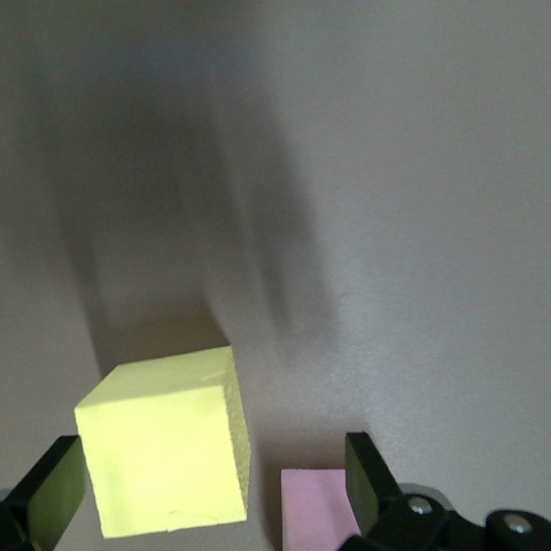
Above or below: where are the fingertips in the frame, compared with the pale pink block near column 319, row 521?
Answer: Above
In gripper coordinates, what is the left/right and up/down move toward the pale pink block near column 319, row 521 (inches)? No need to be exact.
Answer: 2 in right / 2 in down
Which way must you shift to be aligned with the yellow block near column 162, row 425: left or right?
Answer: Left
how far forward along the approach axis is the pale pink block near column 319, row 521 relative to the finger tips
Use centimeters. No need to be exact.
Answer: About 3 cm
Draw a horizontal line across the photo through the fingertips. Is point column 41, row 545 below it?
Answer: Yes
